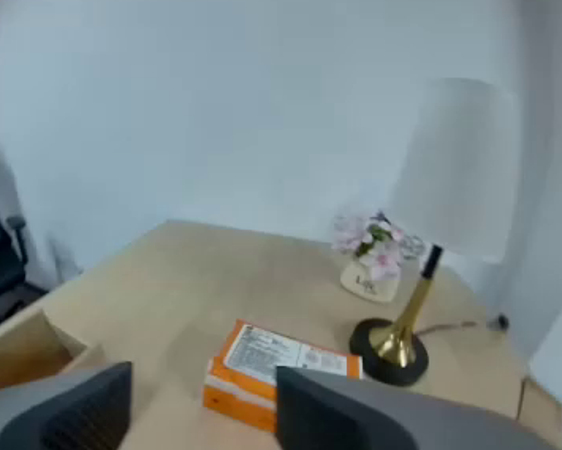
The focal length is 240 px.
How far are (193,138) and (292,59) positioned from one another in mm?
359

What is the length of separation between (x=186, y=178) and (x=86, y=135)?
1.567 ft

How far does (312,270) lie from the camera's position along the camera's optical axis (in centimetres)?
57.4

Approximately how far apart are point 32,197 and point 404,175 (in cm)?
160.4

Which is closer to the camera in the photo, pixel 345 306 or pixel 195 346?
pixel 195 346

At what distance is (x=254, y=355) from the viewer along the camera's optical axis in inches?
8.81

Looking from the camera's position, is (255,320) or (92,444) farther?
(255,320)

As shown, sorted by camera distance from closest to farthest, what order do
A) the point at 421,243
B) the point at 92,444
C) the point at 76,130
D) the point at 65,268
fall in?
the point at 92,444 → the point at 421,243 → the point at 76,130 → the point at 65,268

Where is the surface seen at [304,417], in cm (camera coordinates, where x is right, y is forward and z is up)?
(1.1, 6.6, -6.2)

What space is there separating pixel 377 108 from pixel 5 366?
2.886ft

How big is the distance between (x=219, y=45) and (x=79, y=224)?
0.919 meters

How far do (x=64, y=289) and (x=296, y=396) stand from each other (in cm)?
49.0

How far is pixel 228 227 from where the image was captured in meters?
0.755

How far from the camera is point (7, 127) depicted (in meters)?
0.701

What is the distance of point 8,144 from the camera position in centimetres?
73.3

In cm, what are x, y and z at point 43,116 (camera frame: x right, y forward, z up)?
(-99.2, 68.2, 53.3)

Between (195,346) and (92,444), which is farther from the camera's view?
(195,346)

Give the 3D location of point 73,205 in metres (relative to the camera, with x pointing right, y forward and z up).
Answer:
(-0.896, 0.798, 0.114)

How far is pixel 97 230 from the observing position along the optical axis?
81.9 centimetres

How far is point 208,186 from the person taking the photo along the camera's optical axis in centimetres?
72.3

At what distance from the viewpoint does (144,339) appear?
0.918ft

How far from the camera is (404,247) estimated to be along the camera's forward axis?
41.2 cm

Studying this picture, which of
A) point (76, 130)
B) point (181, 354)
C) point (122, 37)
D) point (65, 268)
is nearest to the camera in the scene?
point (181, 354)
